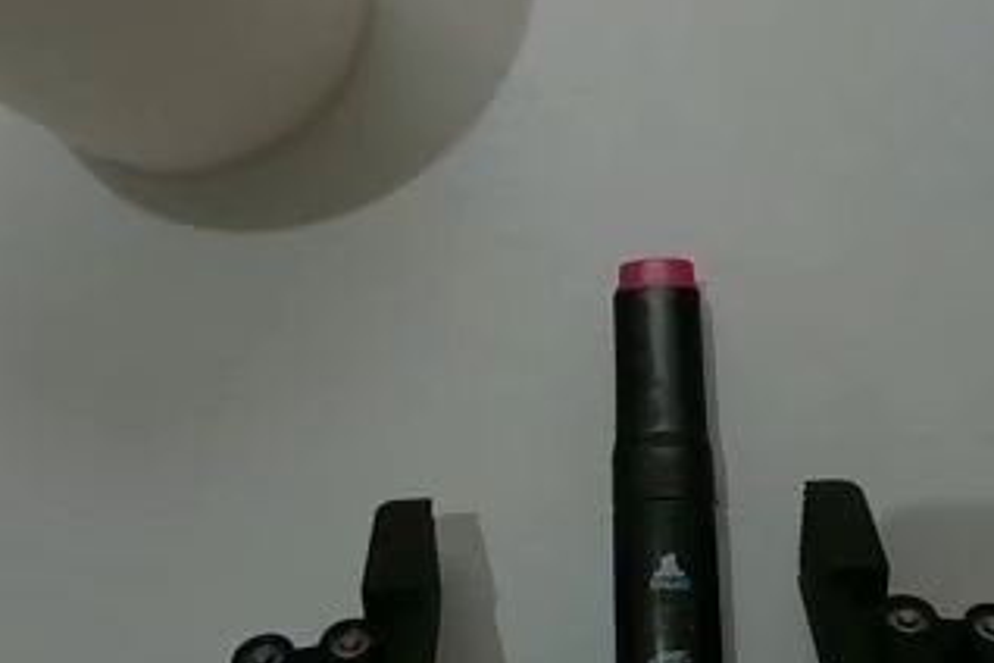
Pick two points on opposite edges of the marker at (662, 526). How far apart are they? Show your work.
Real size ≈ 1.7 cm
Edge pixels: (613, 528), (723, 525)
Apparent size = √((723 - 613)² + (528 - 525)²) = 110 px
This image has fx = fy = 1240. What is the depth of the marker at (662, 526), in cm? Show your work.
Depth = focal length · real size / apparent size = 1240 · 1.7 / 110 = 19.2 cm
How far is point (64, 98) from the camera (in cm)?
17.9
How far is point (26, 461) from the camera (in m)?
0.209
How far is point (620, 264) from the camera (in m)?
0.212
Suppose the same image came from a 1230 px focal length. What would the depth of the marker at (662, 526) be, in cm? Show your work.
Depth = focal length · real size / apparent size = 1230 · 1.7 / 110 = 19.0 cm
